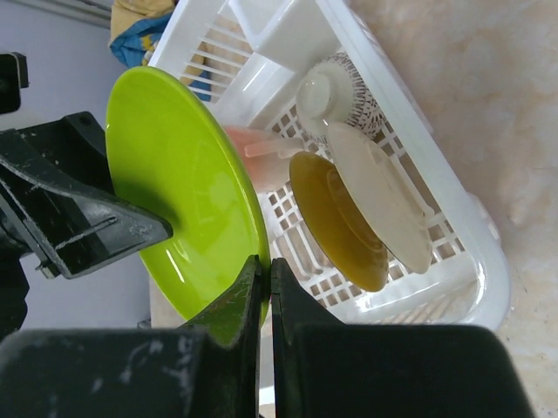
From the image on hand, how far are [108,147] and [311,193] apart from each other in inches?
5.94

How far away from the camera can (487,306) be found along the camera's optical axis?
193 mm

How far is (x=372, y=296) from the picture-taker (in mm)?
398

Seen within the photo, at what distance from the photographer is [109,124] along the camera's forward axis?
201mm

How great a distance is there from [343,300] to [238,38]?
1.175ft

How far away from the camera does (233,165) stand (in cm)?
12.8

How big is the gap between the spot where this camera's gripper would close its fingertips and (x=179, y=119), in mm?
81

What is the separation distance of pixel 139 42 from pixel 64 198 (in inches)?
21.12

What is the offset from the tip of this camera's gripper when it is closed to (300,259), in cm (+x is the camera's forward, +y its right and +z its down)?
(32.8, 3.4, 4.6)

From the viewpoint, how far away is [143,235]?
0.207 meters

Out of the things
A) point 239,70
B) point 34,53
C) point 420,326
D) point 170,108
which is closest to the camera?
point 420,326

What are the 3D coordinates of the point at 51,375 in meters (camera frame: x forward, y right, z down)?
(0.031, -0.021, 0.015)

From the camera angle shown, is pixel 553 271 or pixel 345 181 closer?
pixel 345 181

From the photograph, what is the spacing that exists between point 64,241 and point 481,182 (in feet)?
1.135

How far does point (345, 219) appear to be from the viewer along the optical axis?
0.282 metres

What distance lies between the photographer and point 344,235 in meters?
0.275

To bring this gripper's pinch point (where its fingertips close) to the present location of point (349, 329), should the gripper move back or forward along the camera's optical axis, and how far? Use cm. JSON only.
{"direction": "back", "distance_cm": 11.5}

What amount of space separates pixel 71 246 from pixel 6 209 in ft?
0.147

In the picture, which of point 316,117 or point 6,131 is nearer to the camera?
point 6,131

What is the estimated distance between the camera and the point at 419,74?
1.131 ft

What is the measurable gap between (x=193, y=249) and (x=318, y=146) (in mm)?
255

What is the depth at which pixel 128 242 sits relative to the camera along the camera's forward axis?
0.213 metres

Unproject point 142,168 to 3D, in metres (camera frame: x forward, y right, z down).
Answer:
(0.214, -0.086, -0.027)

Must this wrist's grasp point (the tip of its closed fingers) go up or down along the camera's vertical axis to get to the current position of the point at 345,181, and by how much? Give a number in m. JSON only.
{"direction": "up", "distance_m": 0.041}

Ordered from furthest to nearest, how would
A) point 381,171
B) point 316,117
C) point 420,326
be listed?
point 316,117 > point 381,171 > point 420,326

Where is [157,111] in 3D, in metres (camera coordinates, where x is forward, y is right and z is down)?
(0.174, -0.062, -0.052)

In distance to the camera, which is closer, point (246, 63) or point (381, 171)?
point (381, 171)
